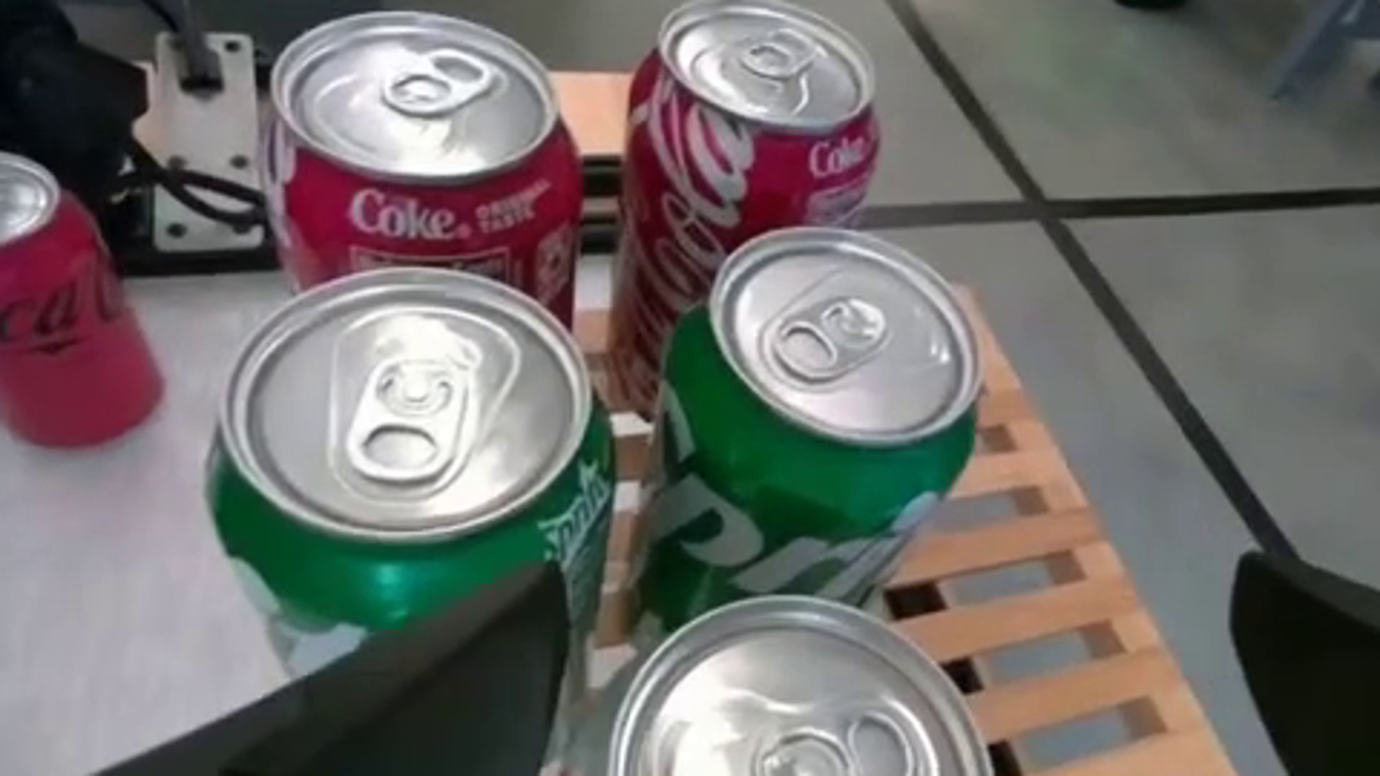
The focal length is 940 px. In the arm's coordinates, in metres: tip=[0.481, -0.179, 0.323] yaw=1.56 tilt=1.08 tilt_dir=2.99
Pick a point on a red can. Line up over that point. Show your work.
Red can: pixel (4, 268)
Going straight down, the gripper lands at: (826, 731)
Offset right in the image ≈ -0.268 m
Offset up in the image ≈ 0.218 m
Image right, in the arm's axes = (cos(yaw), sin(yaw)) = (cos(1.56), sin(1.56)) = (0.011, 1.000)
Image up, in the arm's axes = (-sin(yaw), cos(yaw)) = (-1.000, 0.011)
Move = offset right × image right + offset up × image up = -0.268 × (0.011, 1.000) + 0.218 × (-1.000, 0.011) = (-0.221, -0.266) m
Goal = tip + move = (0.481, -0.179) + (-0.221, -0.266) = (0.260, -0.445) m
Distance to move = √((-0.221)² + (-0.266)²) = 0.346 m
Lined up to begin with (within 0.02 m)? 0.346 ≥ 0.02, so no
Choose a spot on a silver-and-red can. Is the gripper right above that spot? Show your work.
Silver-and-red can: pixel (421, 153)
Going straight down, the gripper lands at: (826, 731)
Offset right in the image ≈ -0.081 m
Offset up in the image ≈ 0.104 m
Image right, in the arm's axes = (cos(yaw), sin(yaw)) = (cos(1.56), sin(1.56)) = (0.011, 1.000)
Image up, in the arm's axes = (-sin(yaw), cos(yaw)) = (-1.000, 0.011)
Move = offset right × image right + offset up × image up = -0.081 × (0.011, 1.000) + 0.104 × (-1.000, 0.011) = (-0.105, -0.080) m
Goal = tip + move = (0.481, -0.179) + (-0.105, -0.080) = (0.376, -0.259) m
Distance to move = √((-0.105)² + (-0.080)²) = 0.132 m
Lined up (within 0.02 m)? 0.132 ≥ 0.02, so no
